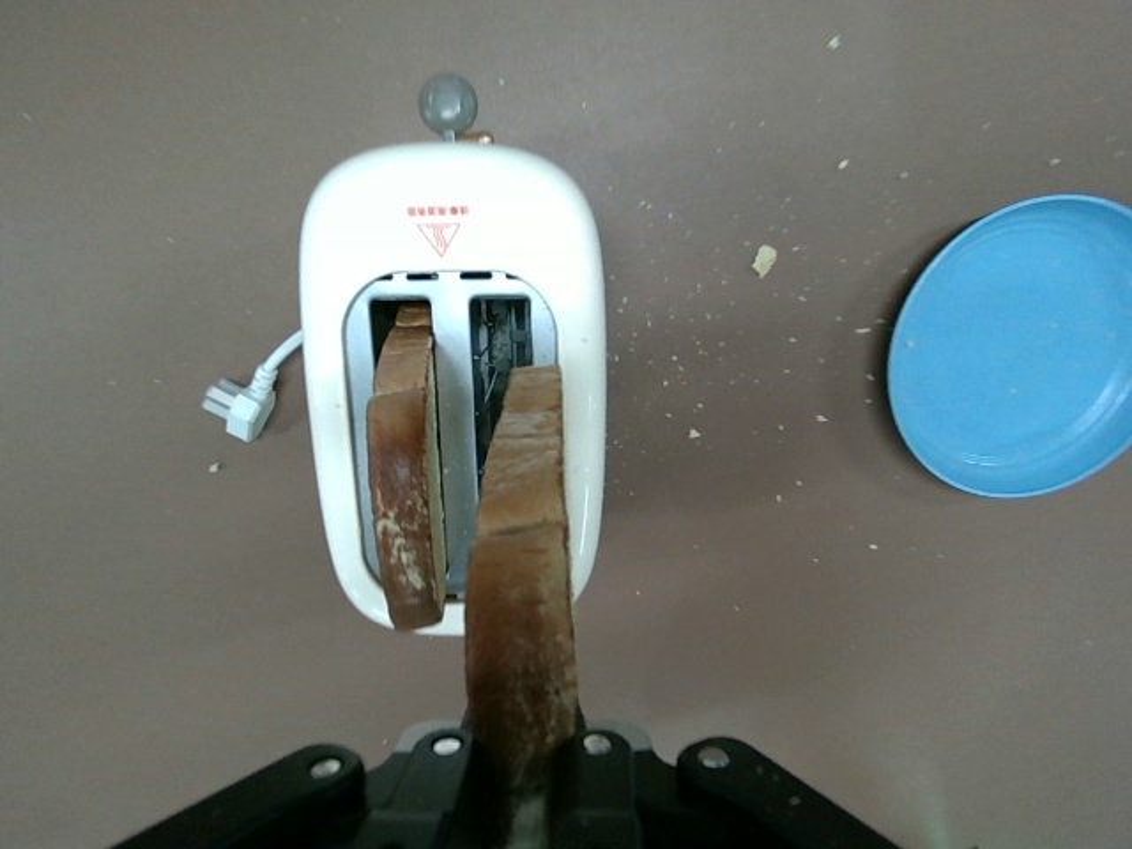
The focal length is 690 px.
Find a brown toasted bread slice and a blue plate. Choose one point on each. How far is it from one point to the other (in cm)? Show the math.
Brown toasted bread slice: at (526, 529), depth ≈ 12.4 cm
Blue plate: at (1026, 345), depth ≈ 46.1 cm
Offset in the image plane ≈ 32.6 cm
Depth offset = 46.1 − 12.4 = 33.7 cm
Total distance = √(offset in the image plane² + depth offset²) = √(32.6² + 33.7²) = 46.9 cm
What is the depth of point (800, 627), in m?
0.518
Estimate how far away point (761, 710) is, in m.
0.537
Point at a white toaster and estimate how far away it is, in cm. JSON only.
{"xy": [451, 193], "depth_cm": 26.8}
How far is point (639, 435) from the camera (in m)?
0.470
